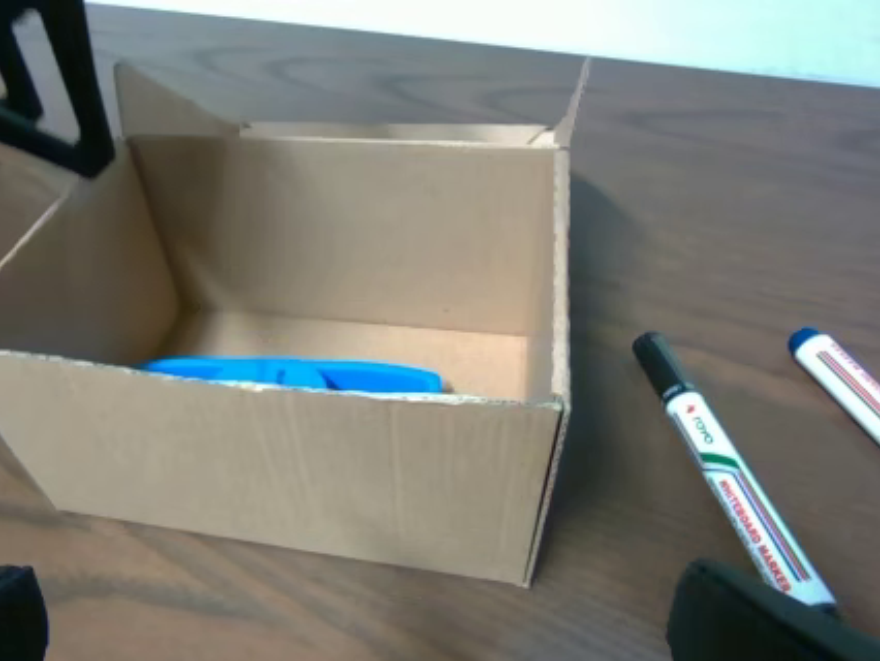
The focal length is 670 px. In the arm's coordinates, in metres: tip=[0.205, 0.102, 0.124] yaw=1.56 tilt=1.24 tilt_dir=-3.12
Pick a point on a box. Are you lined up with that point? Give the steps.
Box: at (317, 240)
Going straight down, the gripper lands: below the image
Offset right in the image ≈ -0.023 m
Offset up in the image ≈ 0.218 m
Image right, in the arm's axes = (cos(yaw), sin(yaw)) = (cos(1.56), sin(1.56)) = (0.011, 1.000)
Image up, in the arm's axes = (-sin(yaw), cos(yaw)) = (-1.000, 0.011)
Move = offset right × image right + offset up × image up = -0.023 × (0.011, 1.000) + 0.218 × (-1.000, 0.011) = (-0.218, -0.021) m
New position = tip + move = (0.205, 0.102) + (-0.218, -0.021) = (-0.013, 0.081) m
Length of the move = √((-0.218)² + (-0.021)²) = 0.219 m
Lined up (within 0.02 m)? 0.219 ≥ 0.02, so no
